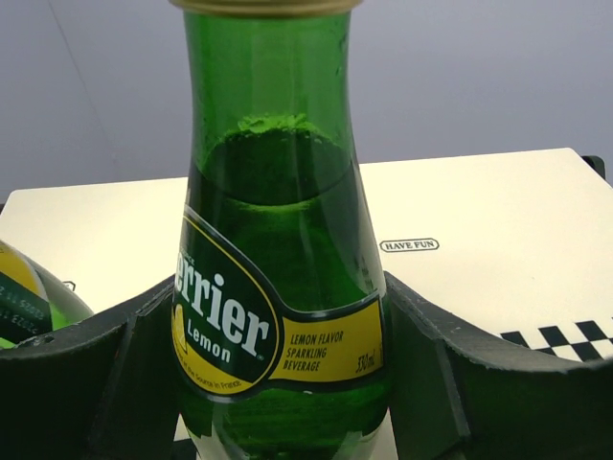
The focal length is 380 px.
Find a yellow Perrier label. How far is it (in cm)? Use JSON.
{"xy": [241, 342], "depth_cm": 7.7}
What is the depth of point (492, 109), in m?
0.420
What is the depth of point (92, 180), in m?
0.489
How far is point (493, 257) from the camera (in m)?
0.249
